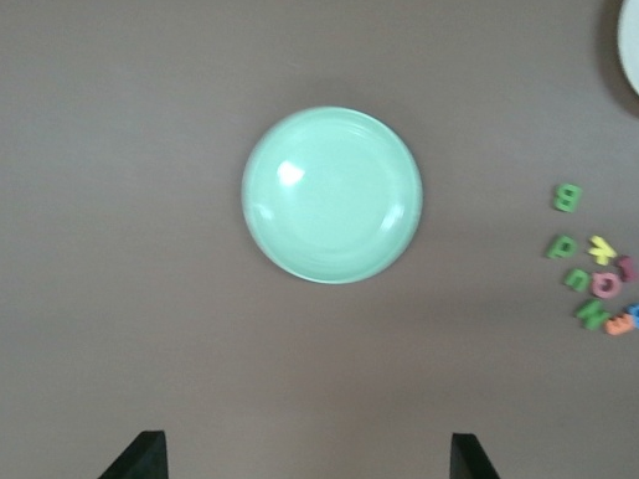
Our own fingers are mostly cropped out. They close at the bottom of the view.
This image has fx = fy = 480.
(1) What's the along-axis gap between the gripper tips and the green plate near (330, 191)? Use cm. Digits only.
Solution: 42.0
